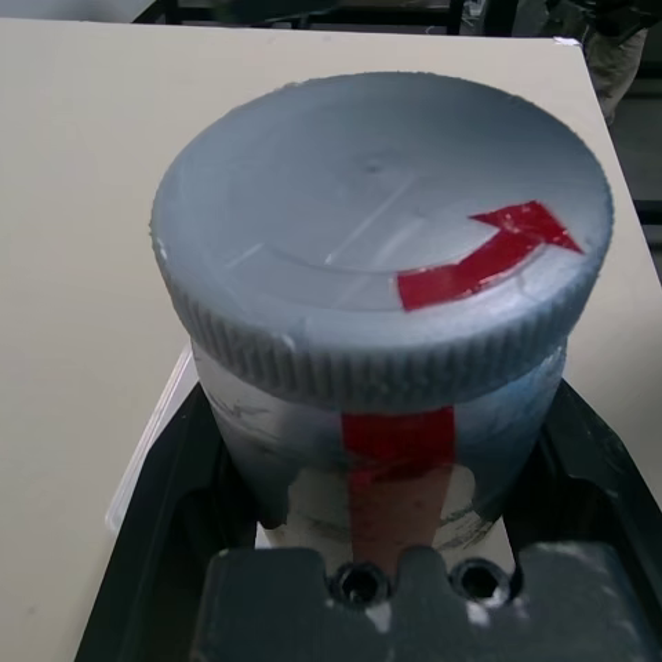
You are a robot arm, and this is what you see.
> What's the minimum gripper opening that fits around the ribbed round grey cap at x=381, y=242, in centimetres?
5.1 cm
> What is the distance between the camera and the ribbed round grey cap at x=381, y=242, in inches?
2.4 in
